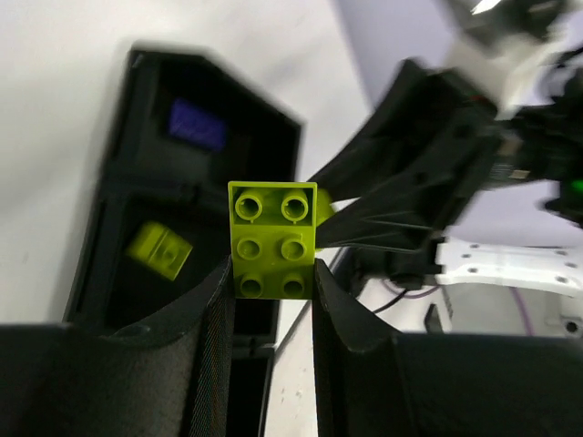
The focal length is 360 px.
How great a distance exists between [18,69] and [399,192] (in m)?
0.28

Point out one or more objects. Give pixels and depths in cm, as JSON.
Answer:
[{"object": "yellow-green lego", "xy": [272, 239], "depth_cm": 13.2}]

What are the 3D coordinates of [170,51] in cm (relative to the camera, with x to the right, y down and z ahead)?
(-10.0, -14.1, 29.5)

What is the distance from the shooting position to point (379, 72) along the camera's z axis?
67.8 centimetres

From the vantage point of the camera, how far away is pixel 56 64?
0.28m

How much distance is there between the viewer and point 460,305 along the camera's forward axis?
113.2 cm

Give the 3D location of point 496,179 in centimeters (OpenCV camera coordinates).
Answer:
(13.2, -2.6, 22.6)

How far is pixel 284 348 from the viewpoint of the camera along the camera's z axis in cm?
47.4

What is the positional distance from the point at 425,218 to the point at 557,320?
2.757ft

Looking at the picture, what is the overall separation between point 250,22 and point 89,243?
332 millimetres

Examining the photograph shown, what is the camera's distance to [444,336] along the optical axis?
3.5 centimetres

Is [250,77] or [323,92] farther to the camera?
[323,92]

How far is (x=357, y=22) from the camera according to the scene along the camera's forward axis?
639 mm

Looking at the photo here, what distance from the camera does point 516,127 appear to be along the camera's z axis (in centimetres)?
22.0

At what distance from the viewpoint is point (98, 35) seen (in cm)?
30.1

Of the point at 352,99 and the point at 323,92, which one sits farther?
the point at 352,99

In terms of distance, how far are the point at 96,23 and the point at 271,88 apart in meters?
0.22

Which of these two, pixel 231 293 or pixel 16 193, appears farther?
pixel 16 193
